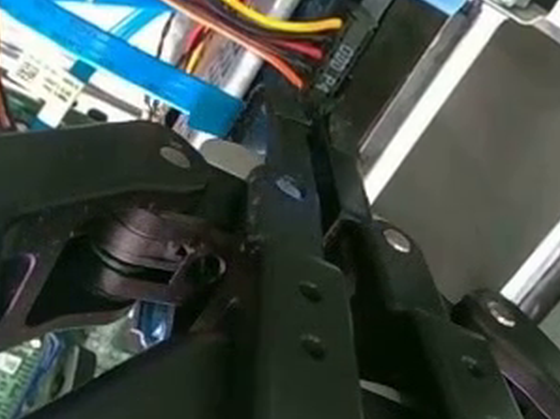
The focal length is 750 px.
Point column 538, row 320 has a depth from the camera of 17.6 centimeters.
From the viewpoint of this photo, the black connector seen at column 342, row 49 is 15.1 centimeters away.
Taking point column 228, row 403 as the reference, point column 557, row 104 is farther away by 14.0 centimeters.
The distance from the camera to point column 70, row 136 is 10.1 centimeters.
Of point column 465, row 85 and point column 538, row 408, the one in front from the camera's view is point column 538, row 408.
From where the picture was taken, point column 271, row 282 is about 8.9 centimeters away.
